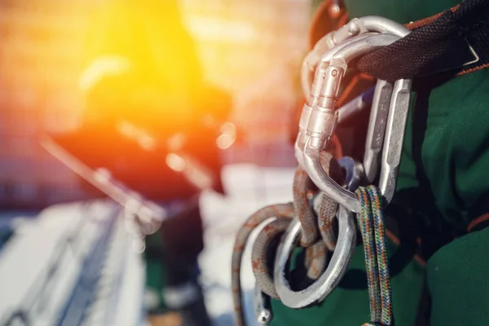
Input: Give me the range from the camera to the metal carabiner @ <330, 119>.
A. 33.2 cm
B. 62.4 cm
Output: A.
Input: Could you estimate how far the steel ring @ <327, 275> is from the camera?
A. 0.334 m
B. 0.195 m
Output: A.
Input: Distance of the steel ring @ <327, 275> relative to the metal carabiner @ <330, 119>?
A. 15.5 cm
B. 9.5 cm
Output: B.
